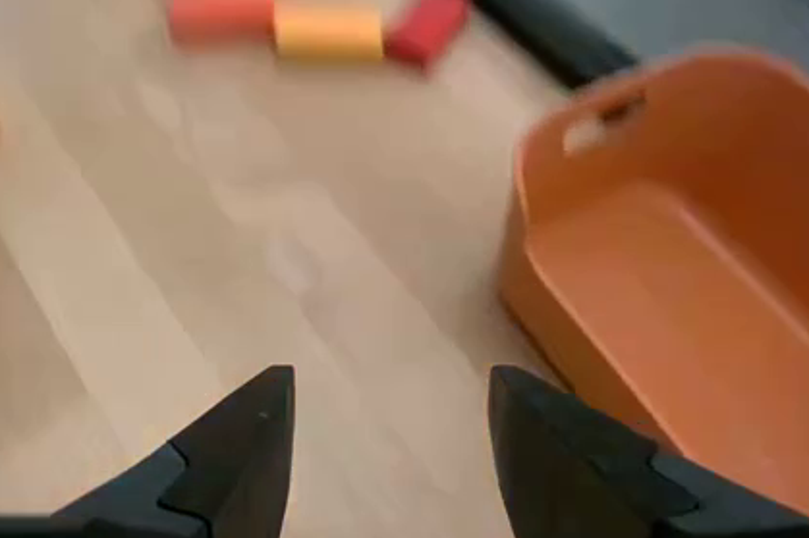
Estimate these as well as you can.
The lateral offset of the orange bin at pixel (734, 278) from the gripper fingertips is eighteen centimetres to the right.
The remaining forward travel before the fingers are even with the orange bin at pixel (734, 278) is eighteen centimetres.
